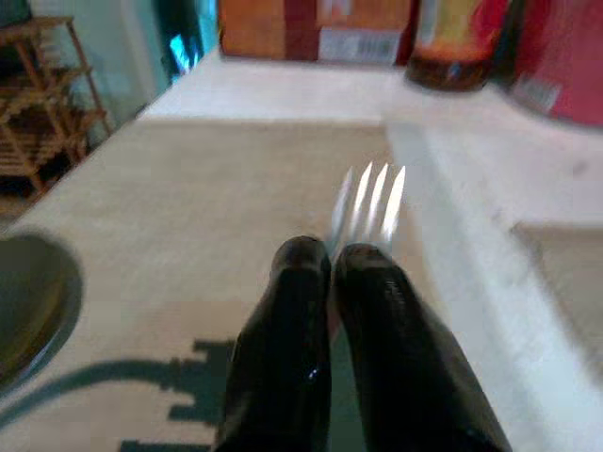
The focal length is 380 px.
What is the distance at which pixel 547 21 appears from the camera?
21.7 centimetres

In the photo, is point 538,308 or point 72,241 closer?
point 538,308

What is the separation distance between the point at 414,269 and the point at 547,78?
17.7 cm

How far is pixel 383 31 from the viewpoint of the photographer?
303 mm

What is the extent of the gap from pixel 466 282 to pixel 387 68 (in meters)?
0.24

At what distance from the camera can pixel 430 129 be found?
22.9cm

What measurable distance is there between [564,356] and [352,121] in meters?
0.17

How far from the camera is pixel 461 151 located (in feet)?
0.68

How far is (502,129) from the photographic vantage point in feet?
0.75

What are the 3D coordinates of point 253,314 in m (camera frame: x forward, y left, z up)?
(0.075, 0.009, -0.019)

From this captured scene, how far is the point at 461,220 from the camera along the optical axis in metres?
0.16

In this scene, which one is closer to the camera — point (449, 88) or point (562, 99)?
point (562, 99)

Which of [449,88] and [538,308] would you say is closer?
[538,308]

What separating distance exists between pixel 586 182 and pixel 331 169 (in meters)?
0.12

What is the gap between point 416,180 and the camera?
18.3 centimetres

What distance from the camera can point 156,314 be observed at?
0.12m

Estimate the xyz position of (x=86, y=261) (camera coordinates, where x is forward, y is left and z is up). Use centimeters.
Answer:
(14.1, 8.0, -1.6)

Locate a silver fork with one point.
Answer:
(370,196)
